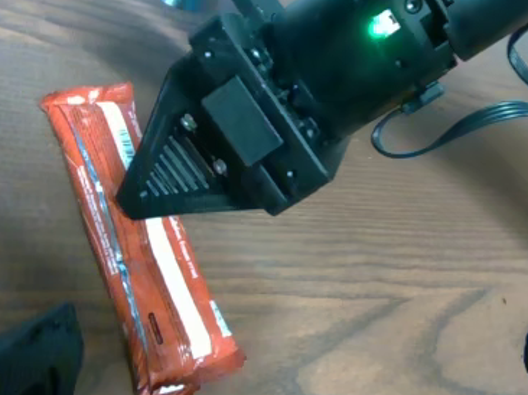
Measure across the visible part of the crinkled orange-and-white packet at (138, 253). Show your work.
Real size ≈ 17.7 cm
Opposite edges: (70, 89), (196, 390)
Size in pixels = √((196 - 70)² + (390 - 89)²) = 326 px
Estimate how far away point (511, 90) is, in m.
0.556
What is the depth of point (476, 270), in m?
0.354
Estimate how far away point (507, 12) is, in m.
0.155
